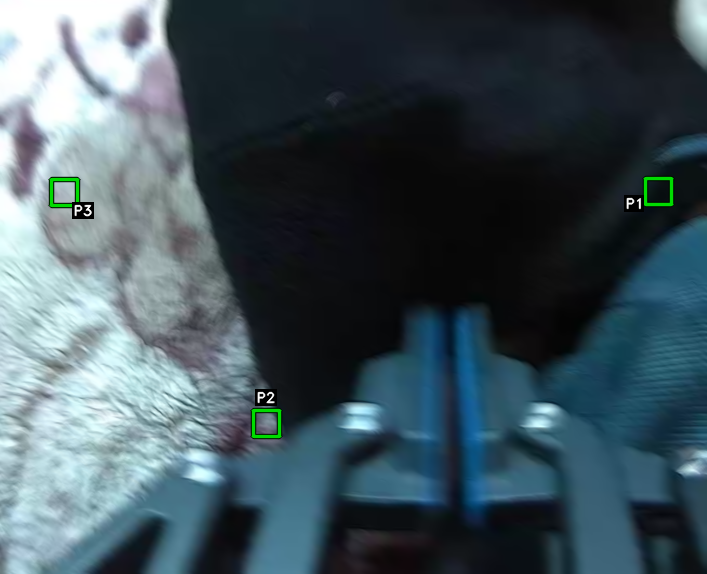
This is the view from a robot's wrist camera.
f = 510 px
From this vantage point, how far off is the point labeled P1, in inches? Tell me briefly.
Looks like 5.6 in.
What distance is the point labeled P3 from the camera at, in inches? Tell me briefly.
5.5 in from the camera.
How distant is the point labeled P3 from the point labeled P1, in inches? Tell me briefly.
Just about 7.5 in.
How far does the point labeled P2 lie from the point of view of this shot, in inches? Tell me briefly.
It's about 5.0 in away.
